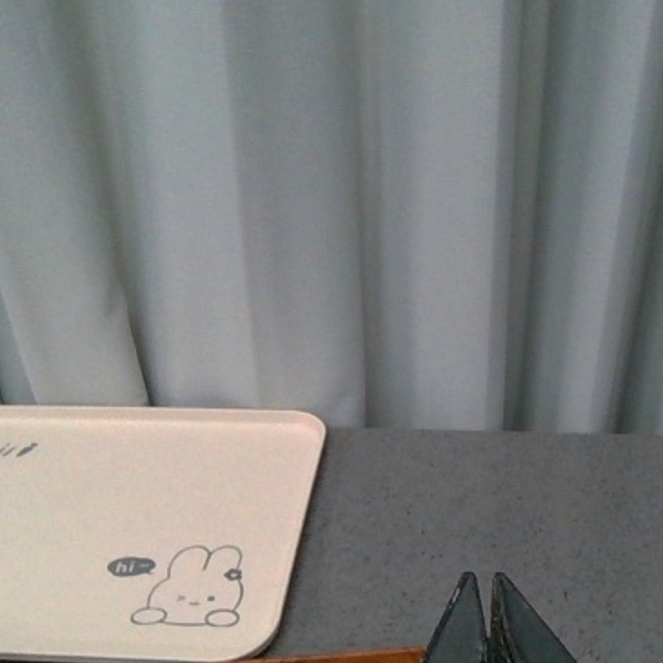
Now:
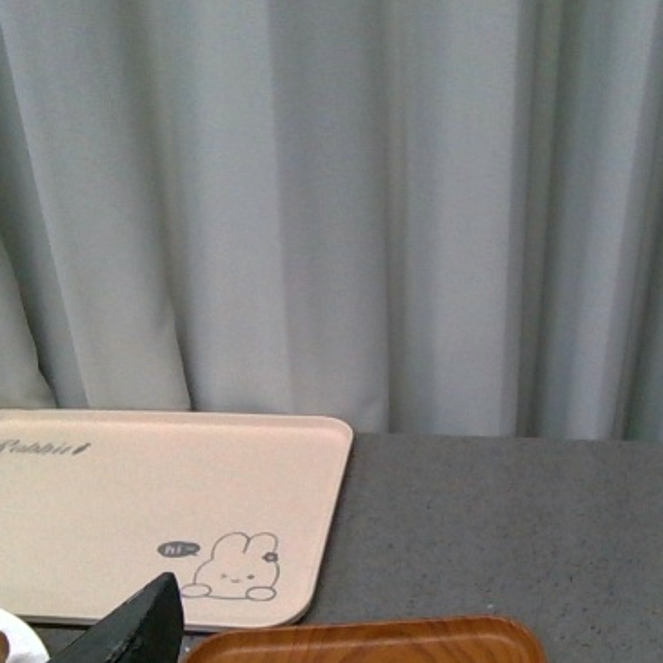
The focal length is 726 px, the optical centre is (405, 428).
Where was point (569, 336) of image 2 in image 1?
[560, 322]
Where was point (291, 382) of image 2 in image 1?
[257, 373]
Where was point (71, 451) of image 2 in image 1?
[15, 453]
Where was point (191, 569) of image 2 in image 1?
[145, 590]
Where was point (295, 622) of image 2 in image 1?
[259, 653]
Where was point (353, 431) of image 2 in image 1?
[325, 426]
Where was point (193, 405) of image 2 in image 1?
[150, 399]
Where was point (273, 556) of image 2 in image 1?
[236, 574]
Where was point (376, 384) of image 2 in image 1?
[351, 375]
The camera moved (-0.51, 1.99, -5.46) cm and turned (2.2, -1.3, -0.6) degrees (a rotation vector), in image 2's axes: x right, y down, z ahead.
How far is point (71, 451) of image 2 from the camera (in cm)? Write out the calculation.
Same point in image 1: (15, 453)
Lens distortion: small
Corrected for the turn = (15, 453) rotated by (-2.2, 1.3, 0.6) degrees = (35, 477)
Shift in x = 35 - 71 = -36 px
Pixels from centre = 35 - 405 = -370 px
Depth = (focal length * move right - pixels from centre * move ahead) / shift = (726 * (-0.51) - (-370) * (-5.46)) / (-36) = (-370.26 - 2020.2) / (-36) = -2390.46 / (-36) = 66.4 cm
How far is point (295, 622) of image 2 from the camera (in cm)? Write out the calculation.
Same point in image 1: (259, 653)
Lens distortion: small
Corrected for the turn = (259, 653) rotated by (-2.2, 1.3, 0.6) degrees = (272, 681)
Shift in y = 681 - 622 = 59 px
Pixels from centre = 681 - 428 = 253 px
Depth = (focal length * move down - pixels from centre * move ahead) / shift = (726 * 1.99 - 253 * (-5.46)) / 59 = (1444.74 - (-1381.38)) / 59 = 2826.12 / 59 = 47.9 cm
